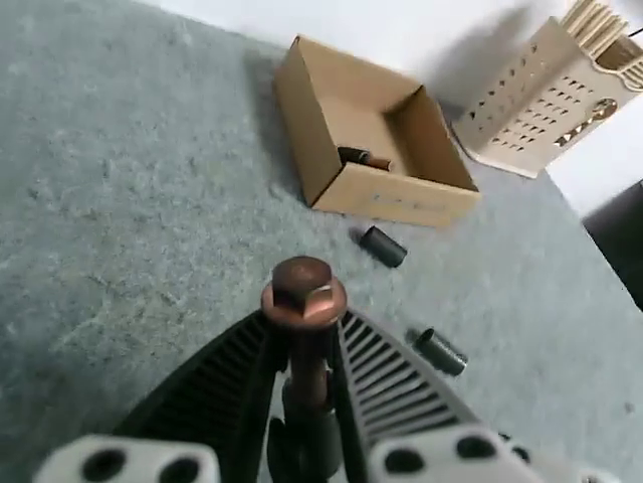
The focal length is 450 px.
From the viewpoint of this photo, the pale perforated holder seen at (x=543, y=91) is fifty-five centimetres away.
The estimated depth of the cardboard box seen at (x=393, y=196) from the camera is forty-two centimetres.
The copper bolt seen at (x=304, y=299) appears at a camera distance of twelve centimetres.
